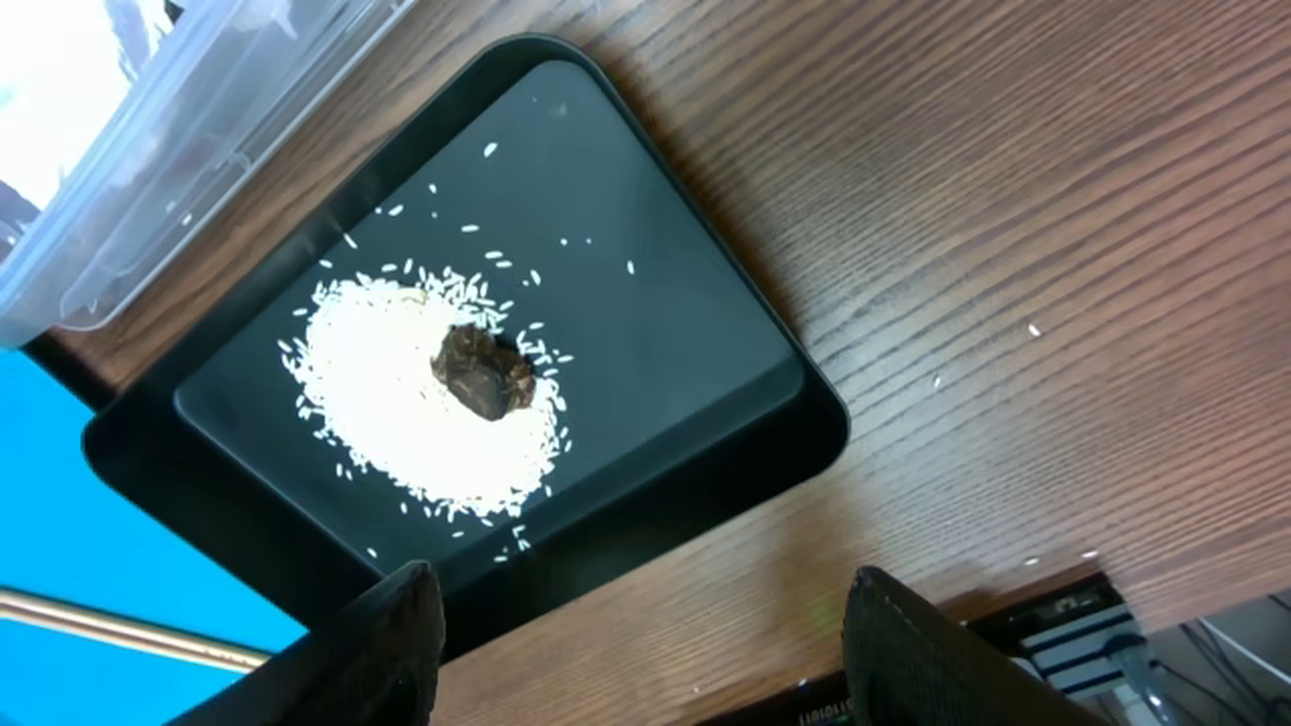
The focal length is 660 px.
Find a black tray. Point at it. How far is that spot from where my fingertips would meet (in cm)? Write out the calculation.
Where the fingertips would meet: pixel (638, 600), depth ≈ 9.5 cm
Black tray: pixel (692, 361), depth ≈ 27.5 cm
Forward = object depth − fingertip depth = 27.5 − 9.5 = 18.0 cm
Right of the fingertips ≈ 2.2 cm
Down from the fingertips ≈ -3.4 cm
Straight-line distance = √(forward² + right² + down²) = √(18.0² + 2.2² + (-3.4)²) = 18.4 cm
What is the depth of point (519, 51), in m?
0.220
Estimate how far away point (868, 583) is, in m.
0.088
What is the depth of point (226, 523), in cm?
30.2
